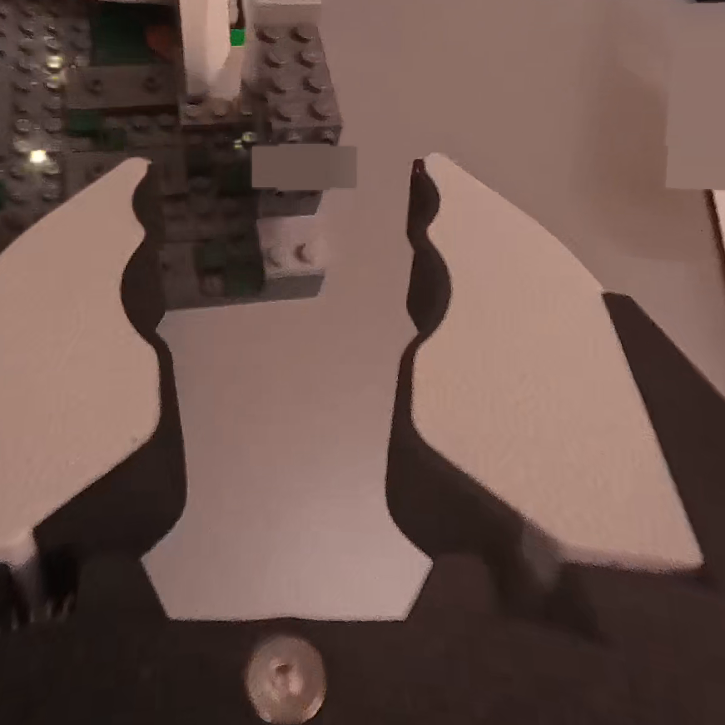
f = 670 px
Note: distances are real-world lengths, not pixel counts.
Between the spot at pixel <26, 620> and the spot at pixel <504, 400>, the distance is 5.4 cm.
The depth of the spot at pixel <310, 552> is 26.1 cm.
From where the picture was taken, the spot at pixel <26, 620> is about 6.9 cm away.
The camera sees the spot at pixel <222, 439> at a depth of 25.4 cm.
Given the spot at pixel <354, 37> and the spot at pixel <449, 340>, the farther one from the lens is the spot at pixel <354, 37>.
The depth at the spot at pixel <504, 400> is 8.2 cm.
As far as I can tell, the spot at pixel <688, 526> is 7.3 cm from the camera.
